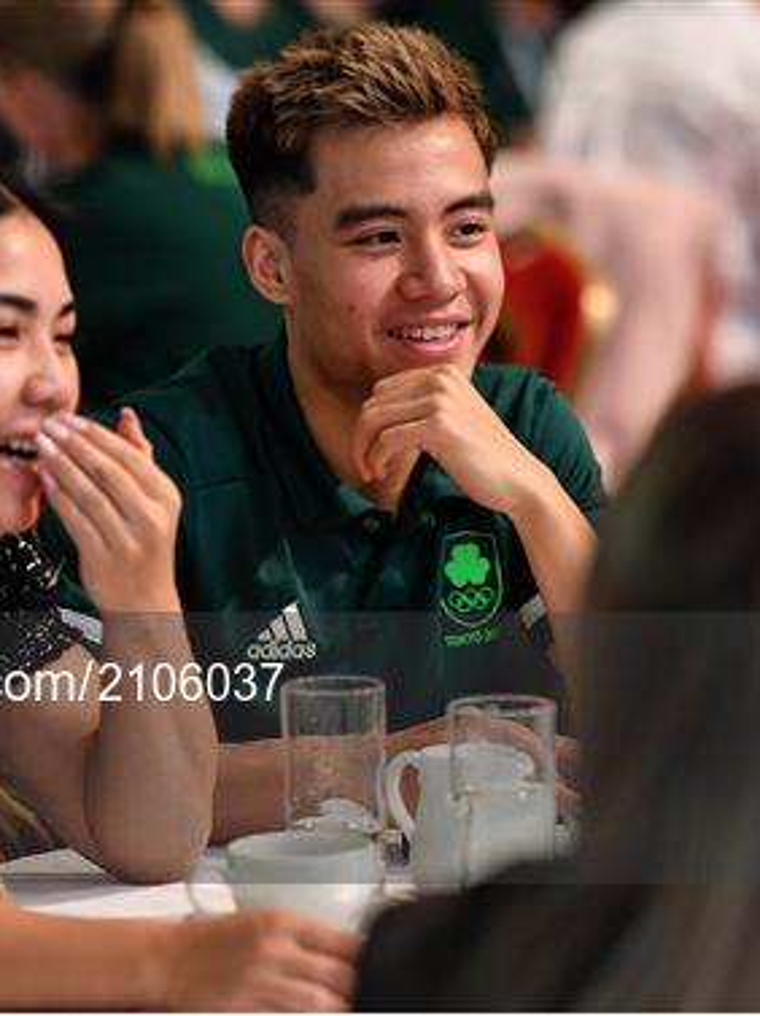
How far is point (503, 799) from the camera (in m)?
3.885
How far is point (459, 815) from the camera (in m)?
3.859
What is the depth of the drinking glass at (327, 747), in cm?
405.5
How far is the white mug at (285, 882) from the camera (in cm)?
344.7
